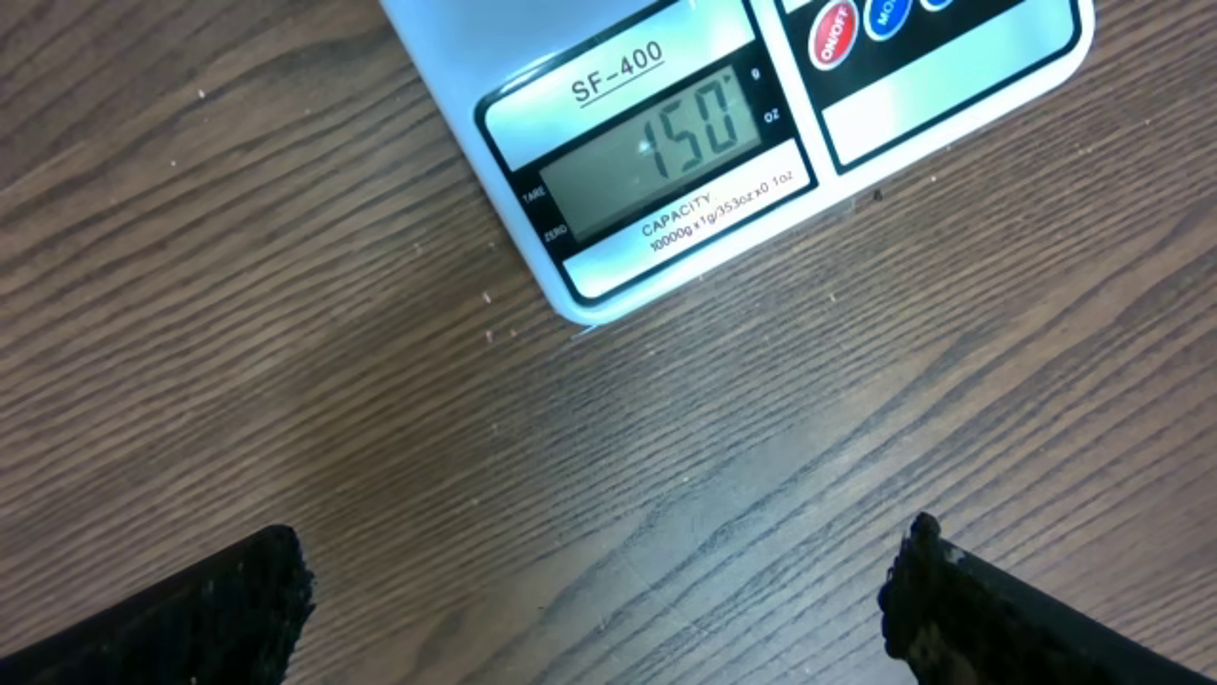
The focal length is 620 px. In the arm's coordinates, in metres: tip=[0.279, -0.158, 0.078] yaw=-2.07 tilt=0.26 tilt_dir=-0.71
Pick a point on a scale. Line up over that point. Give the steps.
Scale: pixel (670, 124)
Where the gripper would land: (591, 400)
Gap right in the picture ≈ 0.019 m
Gap up in the picture ≈ 0.074 m
Picture right, in the arm's axes = (cos(yaw), sin(yaw)) = (cos(-2.07), sin(-2.07)) = (-0.479, -0.878)
Picture up, in the arm's axes = (-sin(yaw), cos(yaw)) = (0.878, -0.479)
Move = gap right × picture right + gap up × picture up = 0.019 × (-0.479, -0.878) + 0.074 × (0.878, -0.479) = (0.056, -0.052) m
New position = tip + move = (0.279, -0.158) + (0.056, -0.052) = (0.335, -0.210) m
Distance to move = √(0.056² + (-0.052)²) = 0.076 m
Lined up before moving (within 0.02 m)? 0.076 ≥ 0.02, so no
